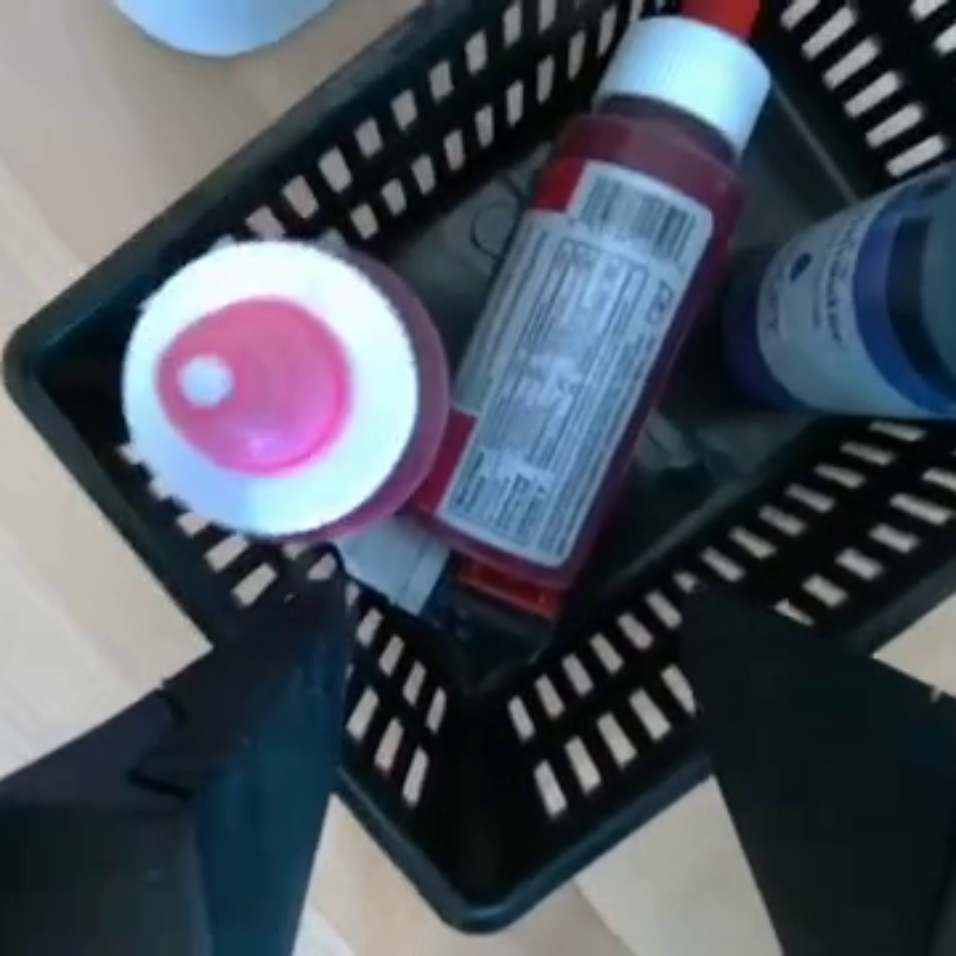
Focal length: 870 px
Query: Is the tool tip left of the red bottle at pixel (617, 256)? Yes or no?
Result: yes
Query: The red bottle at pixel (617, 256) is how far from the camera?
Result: 13.3 cm
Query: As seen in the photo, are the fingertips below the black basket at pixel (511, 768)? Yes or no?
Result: no
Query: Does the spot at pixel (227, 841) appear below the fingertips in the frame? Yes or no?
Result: yes
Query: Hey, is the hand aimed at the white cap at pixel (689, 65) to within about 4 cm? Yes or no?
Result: no
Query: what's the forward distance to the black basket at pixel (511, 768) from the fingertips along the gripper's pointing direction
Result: 2.6 cm
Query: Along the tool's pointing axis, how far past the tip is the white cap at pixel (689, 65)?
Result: 4.8 cm
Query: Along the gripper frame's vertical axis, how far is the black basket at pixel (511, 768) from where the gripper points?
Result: down: 4.5 cm
